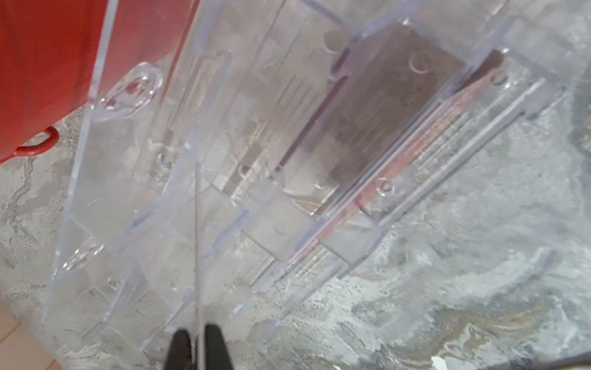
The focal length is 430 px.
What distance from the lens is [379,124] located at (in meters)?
0.189

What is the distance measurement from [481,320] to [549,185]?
0.238 ft

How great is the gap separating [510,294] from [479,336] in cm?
3.0

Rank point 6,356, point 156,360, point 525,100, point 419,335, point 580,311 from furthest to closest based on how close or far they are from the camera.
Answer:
point 6,356 > point 156,360 > point 419,335 > point 580,311 > point 525,100

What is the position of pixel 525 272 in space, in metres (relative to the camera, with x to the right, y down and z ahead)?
(0.086, 0.029, 0.203)

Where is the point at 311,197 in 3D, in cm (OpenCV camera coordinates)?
(0.5, 0.4, 22.3)

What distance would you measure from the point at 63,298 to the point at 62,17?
1.297 feet

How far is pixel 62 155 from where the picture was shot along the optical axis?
302mm

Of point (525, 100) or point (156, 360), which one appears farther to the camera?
point (156, 360)

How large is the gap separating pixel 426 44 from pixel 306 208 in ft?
0.319

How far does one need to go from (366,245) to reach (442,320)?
4.6 cm

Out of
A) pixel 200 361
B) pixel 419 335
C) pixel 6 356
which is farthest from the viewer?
pixel 6 356

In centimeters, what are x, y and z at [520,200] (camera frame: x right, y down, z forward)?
(7.9, 0.3, 18.6)

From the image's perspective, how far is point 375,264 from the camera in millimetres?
233

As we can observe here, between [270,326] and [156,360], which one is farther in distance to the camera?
[156,360]

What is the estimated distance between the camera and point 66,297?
17.08 inches

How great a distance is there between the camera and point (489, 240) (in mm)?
201

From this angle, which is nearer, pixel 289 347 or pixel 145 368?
pixel 289 347

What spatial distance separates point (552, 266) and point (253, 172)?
4.92 inches

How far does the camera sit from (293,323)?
0.287m

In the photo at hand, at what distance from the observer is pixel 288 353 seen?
305 millimetres

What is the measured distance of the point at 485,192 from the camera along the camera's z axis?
0.621 ft

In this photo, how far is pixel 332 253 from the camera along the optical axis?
0.786 feet
